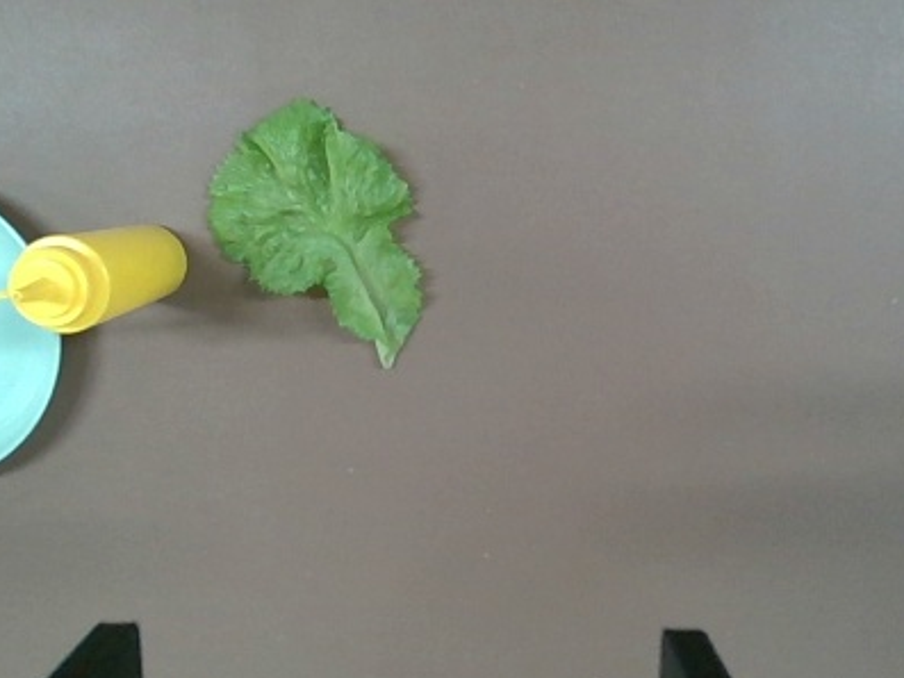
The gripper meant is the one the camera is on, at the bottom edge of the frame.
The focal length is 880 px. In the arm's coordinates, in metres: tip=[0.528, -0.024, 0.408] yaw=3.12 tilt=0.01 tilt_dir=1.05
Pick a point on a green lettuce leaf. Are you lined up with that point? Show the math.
Green lettuce leaf: at (308, 199)
Where the gripper would land: (449, 341)
Gap right in the image ≈ -0.085 m
Gap up in the image ≈ 0.092 m
Image right, in the arm's axes = (cos(yaw), sin(yaw)) = (cos(3.12), sin(3.12)) = (-1.000, 0.022)
Image up, in the arm's axes = (-sin(yaw), cos(yaw)) = (-0.022, -1.000)
Move = gap right × image right + gap up × image up = -0.085 × (-1.000, 0.022) + 0.092 × (-0.022, -1.000) = (0.083, -0.094) m
New position = tip + move = (0.528, -0.024) + (0.083, -0.094) = (0.611, -0.118) m
Distance to move = √(0.083² + (-0.094)²) = 0.125 m
Lined up (within 0.02 m)? 0.125 ≥ 0.02, so no
